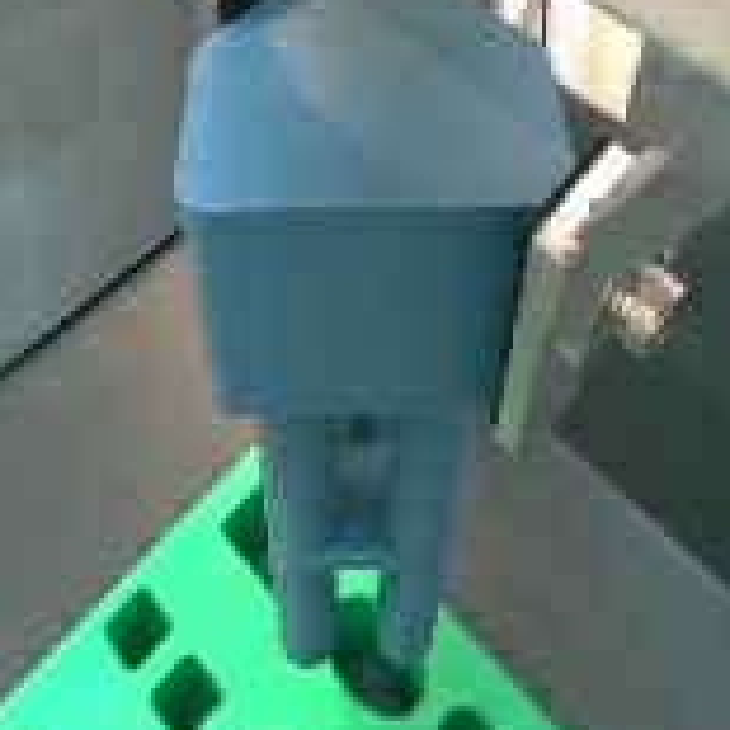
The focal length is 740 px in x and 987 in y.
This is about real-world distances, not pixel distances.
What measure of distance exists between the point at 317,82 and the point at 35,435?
42.2cm

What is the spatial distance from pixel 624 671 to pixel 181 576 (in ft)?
0.800

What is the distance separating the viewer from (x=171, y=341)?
0.529m

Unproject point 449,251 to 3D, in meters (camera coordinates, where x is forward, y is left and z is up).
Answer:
(0.121, -0.014, 0.014)

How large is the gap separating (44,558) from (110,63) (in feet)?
0.970

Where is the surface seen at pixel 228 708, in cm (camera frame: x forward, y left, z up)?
(33.9, 6.5, -12.2)

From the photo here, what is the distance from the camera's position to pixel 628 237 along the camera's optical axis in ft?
0.349

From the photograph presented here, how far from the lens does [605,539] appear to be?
17.48 inches

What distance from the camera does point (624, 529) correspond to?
447 mm

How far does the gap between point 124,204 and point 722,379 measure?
1.414 ft

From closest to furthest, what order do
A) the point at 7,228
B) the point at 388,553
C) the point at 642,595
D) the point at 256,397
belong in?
the point at 256,397
the point at 388,553
the point at 642,595
the point at 7,228

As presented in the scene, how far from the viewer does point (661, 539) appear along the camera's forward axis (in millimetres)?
444

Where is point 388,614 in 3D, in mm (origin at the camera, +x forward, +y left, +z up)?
(217, -7, -56)

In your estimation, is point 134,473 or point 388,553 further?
point 134,473

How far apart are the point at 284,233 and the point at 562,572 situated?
0.358 m

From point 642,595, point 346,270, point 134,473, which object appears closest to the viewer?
point 346,270

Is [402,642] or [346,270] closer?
[346,270]

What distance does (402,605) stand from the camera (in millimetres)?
208

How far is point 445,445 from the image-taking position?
0.552ft

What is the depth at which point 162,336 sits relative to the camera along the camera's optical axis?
53.2 centimetres

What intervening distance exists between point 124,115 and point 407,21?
1.609 ft

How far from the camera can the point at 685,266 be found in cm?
39.3
